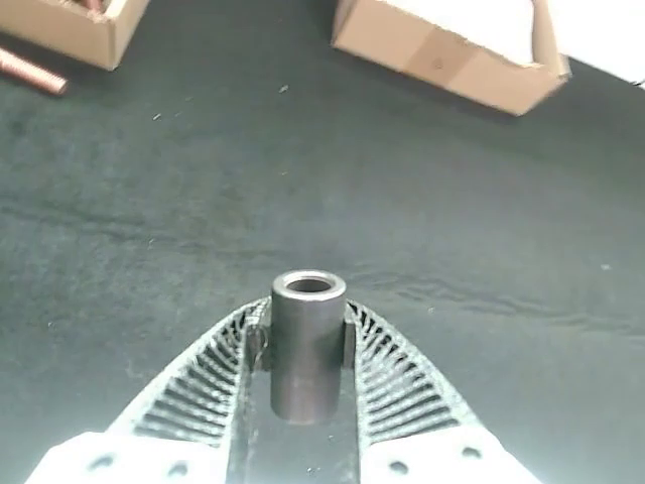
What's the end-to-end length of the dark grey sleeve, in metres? Roughly 0.042 m.
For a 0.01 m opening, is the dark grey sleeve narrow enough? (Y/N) N.
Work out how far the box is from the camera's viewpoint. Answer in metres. Roughly 0.346 m.
